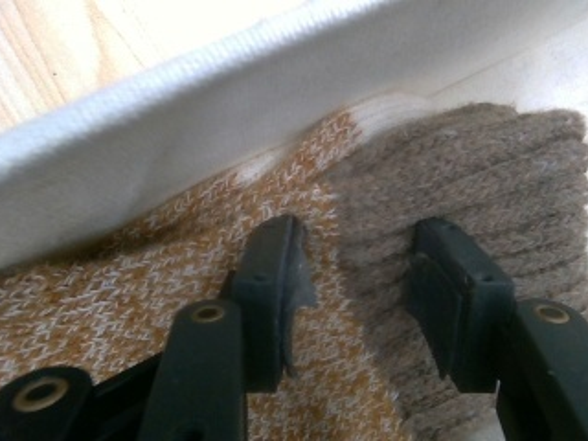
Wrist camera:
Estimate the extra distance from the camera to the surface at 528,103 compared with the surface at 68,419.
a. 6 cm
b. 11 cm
b
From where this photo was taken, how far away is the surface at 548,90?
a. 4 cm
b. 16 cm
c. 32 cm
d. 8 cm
b
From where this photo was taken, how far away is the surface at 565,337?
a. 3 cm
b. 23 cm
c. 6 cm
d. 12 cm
c
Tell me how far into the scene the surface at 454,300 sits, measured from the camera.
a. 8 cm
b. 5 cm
a
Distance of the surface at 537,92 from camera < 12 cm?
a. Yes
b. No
b
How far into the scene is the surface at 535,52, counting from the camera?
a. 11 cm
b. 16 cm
b
